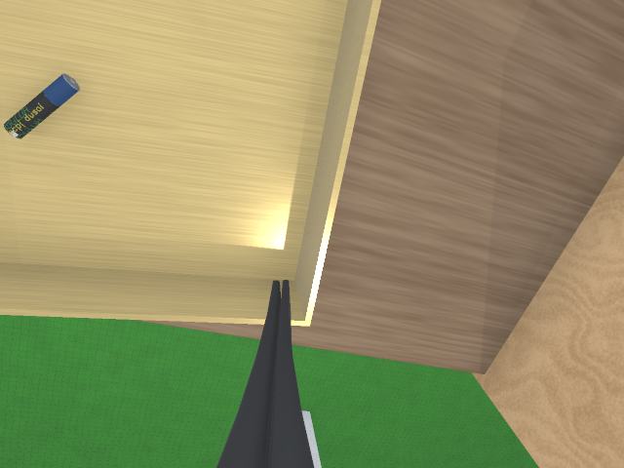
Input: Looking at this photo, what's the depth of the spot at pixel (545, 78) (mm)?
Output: It's 274 millimetres away.
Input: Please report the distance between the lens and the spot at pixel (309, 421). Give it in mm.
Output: I'd estimate 1603 millimetres.
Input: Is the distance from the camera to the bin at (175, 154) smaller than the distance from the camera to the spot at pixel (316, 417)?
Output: Yep
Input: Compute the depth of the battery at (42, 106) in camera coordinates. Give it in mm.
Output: The depth is 217 millimetres.
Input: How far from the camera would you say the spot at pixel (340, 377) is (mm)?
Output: About 1606 millimetres from the camera.
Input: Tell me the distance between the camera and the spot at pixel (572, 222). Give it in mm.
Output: 331 millimetres, roughly.
